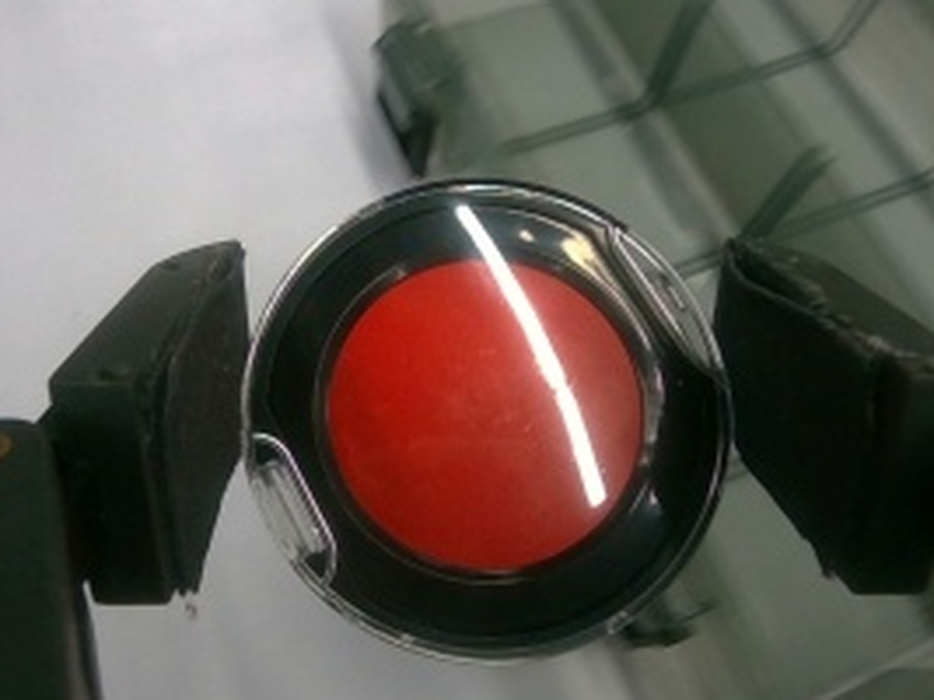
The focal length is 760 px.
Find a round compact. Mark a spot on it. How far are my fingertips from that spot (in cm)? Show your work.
Where the fingertips would meet: at (485, 355), depth: about 11.2 cm
Round compact: at (491, 407), depth: about 8.6 cm
Forward = object depth - fingertip depth = 8.6 - 11.2 = -2.6 cm
Right of the fingertips: about -0.1 cm
Down from the fingertips: about 0.4 cm
Distance = sqrt(forward^2 + right^2 + down^2) = sqrt((-2.6)^2 + (-0.1)^2 + 0.4^2) = 2.6 cm
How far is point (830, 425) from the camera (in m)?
0.078
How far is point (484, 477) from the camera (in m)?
0.084
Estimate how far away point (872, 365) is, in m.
0.072
